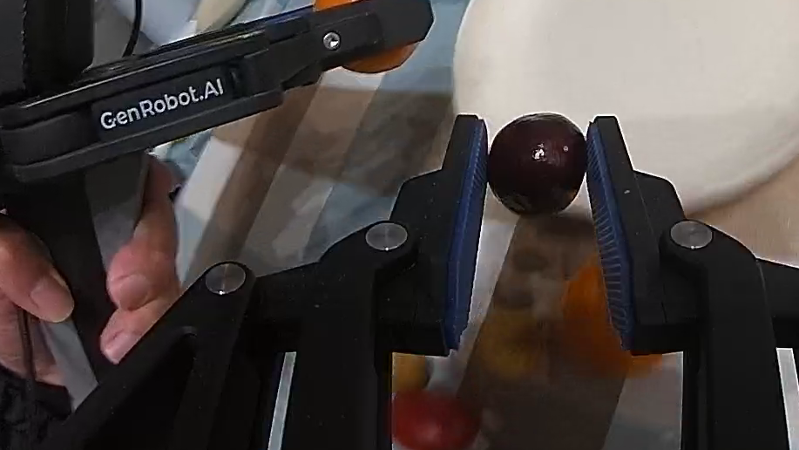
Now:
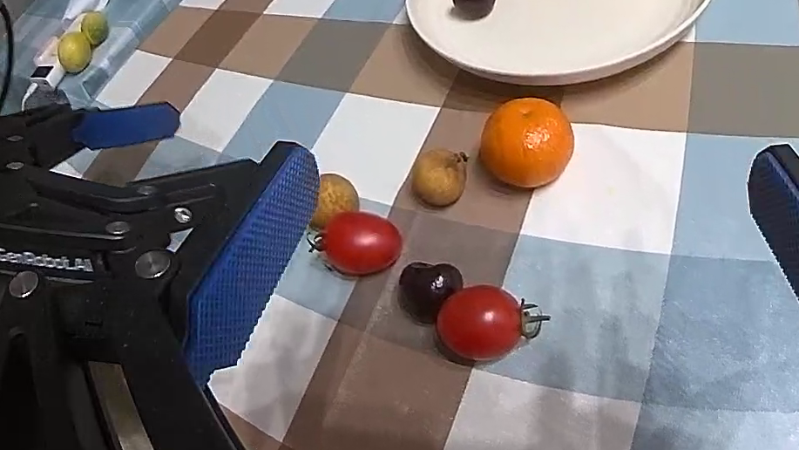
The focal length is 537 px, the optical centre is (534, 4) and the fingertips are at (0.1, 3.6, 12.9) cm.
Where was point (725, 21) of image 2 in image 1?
out of view
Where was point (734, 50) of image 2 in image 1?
out of view
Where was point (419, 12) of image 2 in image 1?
[470, 87]
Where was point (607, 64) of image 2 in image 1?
[748, 174]
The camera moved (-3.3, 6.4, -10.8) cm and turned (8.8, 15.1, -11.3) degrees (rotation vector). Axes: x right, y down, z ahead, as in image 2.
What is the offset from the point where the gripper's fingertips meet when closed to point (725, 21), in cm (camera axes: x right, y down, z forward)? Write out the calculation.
In image 1: out of view, so can't triangulate
Depth by eye ≈ 31.8 cm
Right of the camera ≈ 11.9 cm
Down from the camera ≈ 1.0 cm
From the fingertips = (right, down, depth) - fingertips = (11.9, 1.0, 31.8) - (0.1, 3.6, 12.9) = (11.8, -2.6, 18.9) cm
Between the fingers? no
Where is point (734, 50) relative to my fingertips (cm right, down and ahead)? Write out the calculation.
In image 1: out of view, so can't triangulate
Depth by eye ≈ 29.8 cm
Right of the camera ≈ 11.8 cm
Down from the camera ≈ 2.7 cm
From the fingertips = (right, down, depth) - fingertips = (11.8, 2.7, 29.8) - (0.1, 3.6, 12.9) = (11.7, -0.9, 16.9) cm
Between the fingers? no
